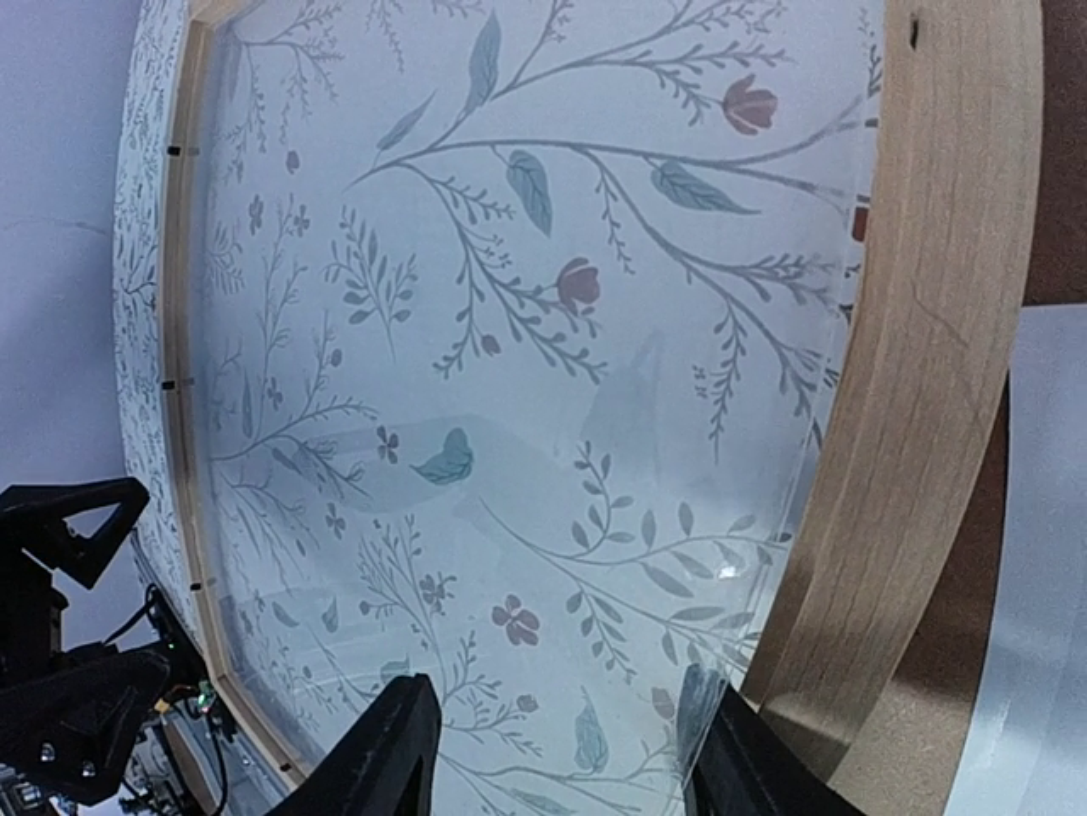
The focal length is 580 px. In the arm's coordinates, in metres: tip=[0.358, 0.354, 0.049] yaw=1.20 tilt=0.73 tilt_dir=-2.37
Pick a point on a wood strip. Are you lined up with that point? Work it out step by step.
Wood strip: pixel (960, 123)
Spot straight below the gripper: (664, 611)
Error right in the image ≈ 0.057 m
Error up in the image ≈ 0.092 m
Image right, in the arm's axes = (cos(yaw), sin(yaw)) = (cos(1.20), sin(1.20)) = (0.362, 0.932)
Image up, in the arm's axes = (-sin(yaw), cos(yaw)) = (-0.932, 0.362)
Move = error right × image right + error up × image up = 0.057 × (0.362, 0.932) + 0.092 × (-0.932, 0.362) = (-0.065, 0.086) m
New position = tip + move = (0.358, 0.354) + (-0.065, 0.086) = (0.293, 0.440) m
Length of the move = √((-0.065)² + 0.086²) = 0.108 m
Lined up (within 0.02 m)? 0.108 ≥ 0.02, so no
